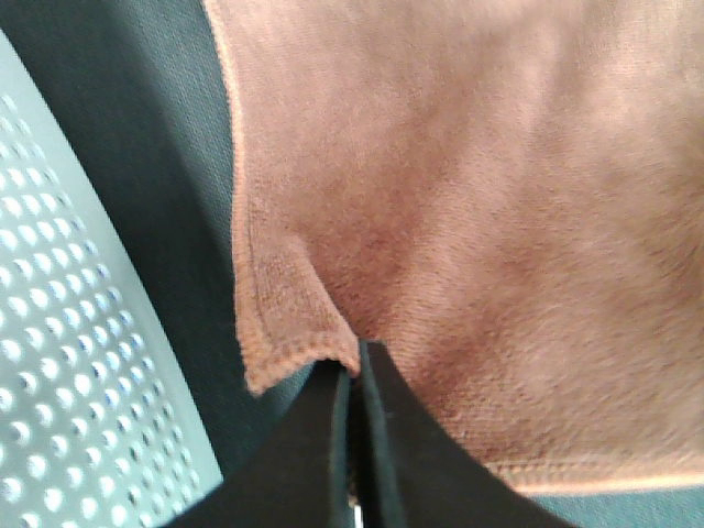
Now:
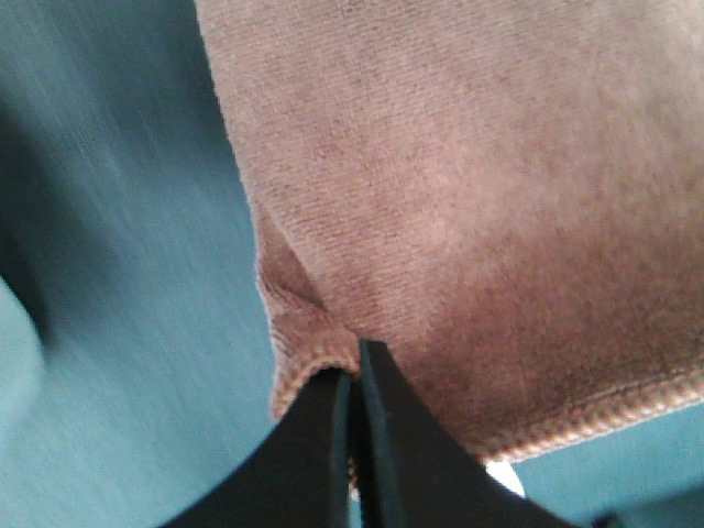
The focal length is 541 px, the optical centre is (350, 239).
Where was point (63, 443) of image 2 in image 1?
out of view
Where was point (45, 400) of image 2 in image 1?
out of view
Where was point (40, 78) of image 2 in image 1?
hidden
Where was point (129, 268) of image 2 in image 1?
out of view
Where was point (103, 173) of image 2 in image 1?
hidden
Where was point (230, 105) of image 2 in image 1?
hidden
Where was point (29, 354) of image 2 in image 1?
out of view
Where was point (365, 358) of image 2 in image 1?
on the gripper
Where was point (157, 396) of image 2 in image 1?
out of view
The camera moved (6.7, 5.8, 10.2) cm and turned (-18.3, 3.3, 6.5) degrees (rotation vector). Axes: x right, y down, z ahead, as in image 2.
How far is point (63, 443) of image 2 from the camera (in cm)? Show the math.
In image 1: out of view, so can't triangulate
Depth by eye ~ 23.5 cm
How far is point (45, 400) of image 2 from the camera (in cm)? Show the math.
In image 1: out of view, so can't triangulate
Depth by eye ~ 22.4 cm
